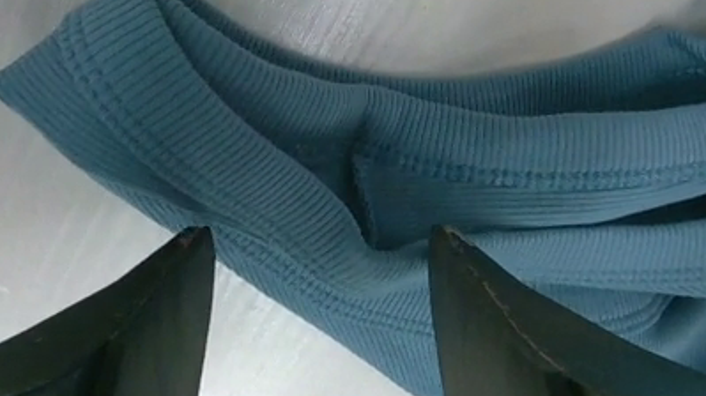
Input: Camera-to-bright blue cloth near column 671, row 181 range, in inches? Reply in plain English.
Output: The camera is 6.3 in from the bright blue cloth.
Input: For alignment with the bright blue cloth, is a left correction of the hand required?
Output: no
